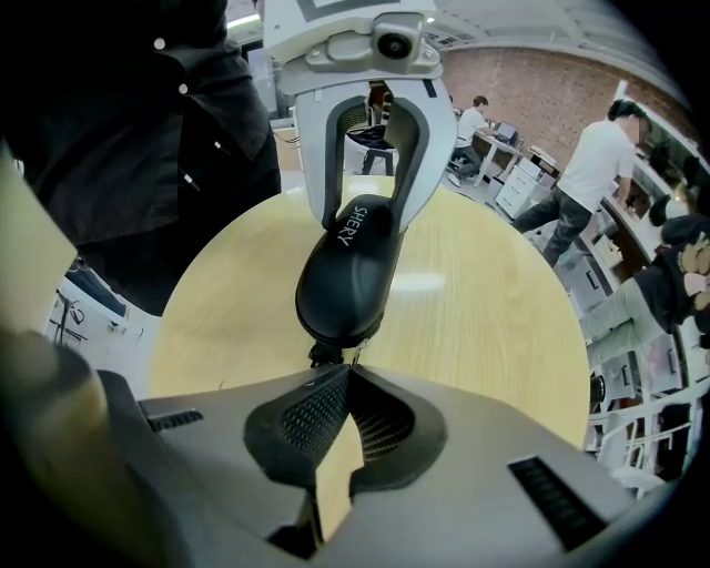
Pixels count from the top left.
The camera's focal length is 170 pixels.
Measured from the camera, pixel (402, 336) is 6 inches away.
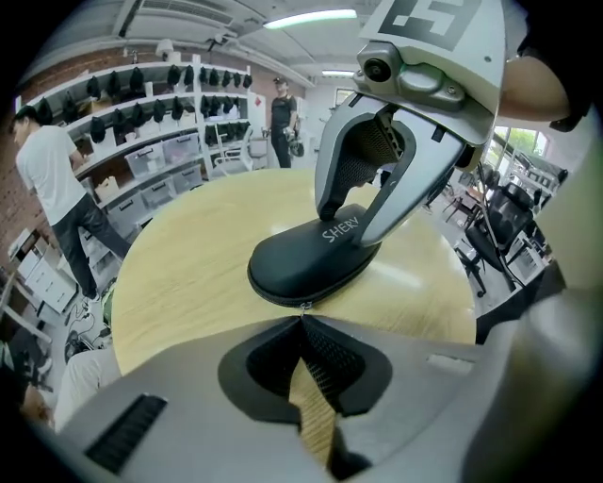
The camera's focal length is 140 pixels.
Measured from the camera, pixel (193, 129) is 55 inches away.
